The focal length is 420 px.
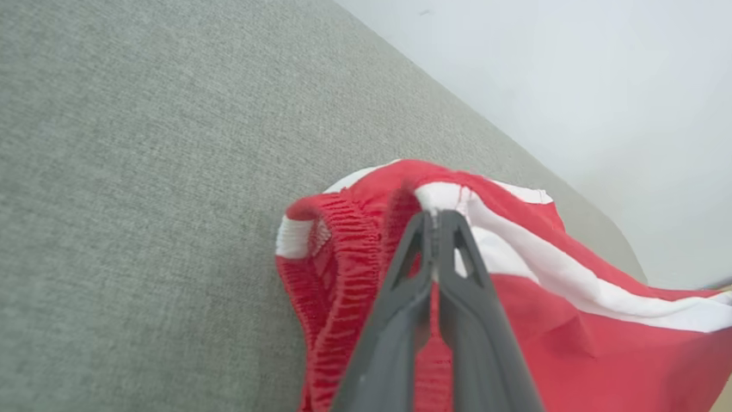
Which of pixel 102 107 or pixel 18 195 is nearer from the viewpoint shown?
pixel 18 195

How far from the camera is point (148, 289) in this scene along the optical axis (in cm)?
14.8

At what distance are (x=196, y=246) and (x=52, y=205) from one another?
4.4 cm

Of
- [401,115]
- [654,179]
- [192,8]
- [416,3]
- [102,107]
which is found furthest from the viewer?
[654,179]

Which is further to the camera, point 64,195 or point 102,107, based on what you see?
point 102,107

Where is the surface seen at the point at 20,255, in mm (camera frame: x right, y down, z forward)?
(-98, 14, 130)

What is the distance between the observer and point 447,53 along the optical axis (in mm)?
563

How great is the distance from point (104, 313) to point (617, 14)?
0.627 meters

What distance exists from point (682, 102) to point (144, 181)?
76.8 centimetres

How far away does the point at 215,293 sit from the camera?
0.161 metres

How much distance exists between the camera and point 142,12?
202mm

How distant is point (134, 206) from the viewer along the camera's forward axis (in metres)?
0.157

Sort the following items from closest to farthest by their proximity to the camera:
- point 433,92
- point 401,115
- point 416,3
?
point 401,115
point 433,92
point 416,3

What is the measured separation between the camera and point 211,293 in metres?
0.160

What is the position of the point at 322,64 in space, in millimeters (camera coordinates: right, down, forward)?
(-28, -95, 286)

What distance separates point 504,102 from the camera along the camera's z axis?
619mm

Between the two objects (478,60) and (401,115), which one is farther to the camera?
(478,60)

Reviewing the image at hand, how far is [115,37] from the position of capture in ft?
0.609

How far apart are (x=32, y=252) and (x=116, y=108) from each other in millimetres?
62

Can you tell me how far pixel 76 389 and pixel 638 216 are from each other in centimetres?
98.8

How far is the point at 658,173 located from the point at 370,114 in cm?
71.9

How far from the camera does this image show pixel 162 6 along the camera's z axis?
21.2 centimetres

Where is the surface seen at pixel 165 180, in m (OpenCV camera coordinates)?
(-0.075, -0.010, 0.169)
